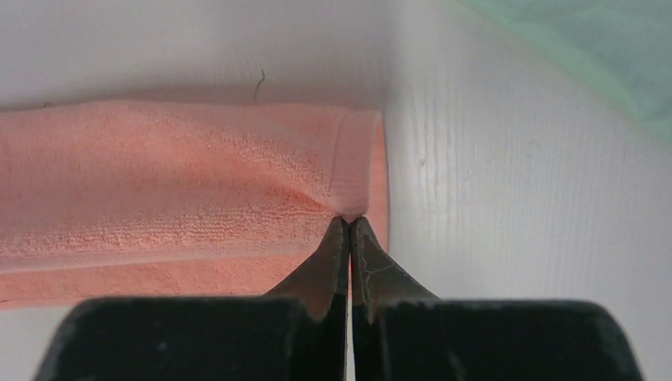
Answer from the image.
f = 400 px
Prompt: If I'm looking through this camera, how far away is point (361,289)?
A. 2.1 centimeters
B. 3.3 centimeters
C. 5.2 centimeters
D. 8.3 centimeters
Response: D

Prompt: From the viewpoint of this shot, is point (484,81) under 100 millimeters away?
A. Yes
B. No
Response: B

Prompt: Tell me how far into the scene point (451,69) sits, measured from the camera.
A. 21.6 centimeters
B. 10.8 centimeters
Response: A

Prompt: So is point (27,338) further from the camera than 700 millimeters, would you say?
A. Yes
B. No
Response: B

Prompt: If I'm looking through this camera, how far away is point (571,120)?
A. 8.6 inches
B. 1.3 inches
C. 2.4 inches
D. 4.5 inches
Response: A

